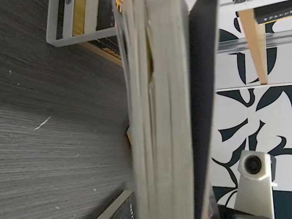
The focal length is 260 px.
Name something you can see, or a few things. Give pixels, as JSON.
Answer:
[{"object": "page block", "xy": [163, 146]}]

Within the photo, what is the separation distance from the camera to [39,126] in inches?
10.58

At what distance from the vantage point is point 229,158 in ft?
2.876

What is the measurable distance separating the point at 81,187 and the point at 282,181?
708 mm

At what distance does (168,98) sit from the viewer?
0.223 ft

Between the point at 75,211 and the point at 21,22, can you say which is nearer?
the point at 21,22

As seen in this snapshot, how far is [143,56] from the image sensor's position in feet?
0.230

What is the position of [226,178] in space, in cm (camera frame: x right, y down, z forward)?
(28.2, 22.3, 87.3)

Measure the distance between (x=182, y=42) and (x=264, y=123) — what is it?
34.24 inches

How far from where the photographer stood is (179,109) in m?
0.067

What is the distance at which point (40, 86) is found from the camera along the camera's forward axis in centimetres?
27.2

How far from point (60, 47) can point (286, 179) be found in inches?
30.61

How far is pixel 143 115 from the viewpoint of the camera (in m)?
0.070

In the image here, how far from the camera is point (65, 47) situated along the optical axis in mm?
304

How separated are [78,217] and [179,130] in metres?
0.282

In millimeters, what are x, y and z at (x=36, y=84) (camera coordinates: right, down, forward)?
(-108, -23, 268)

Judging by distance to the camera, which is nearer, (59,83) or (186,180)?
(186,180)

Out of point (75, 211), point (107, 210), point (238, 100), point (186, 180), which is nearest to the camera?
point (186, 180)
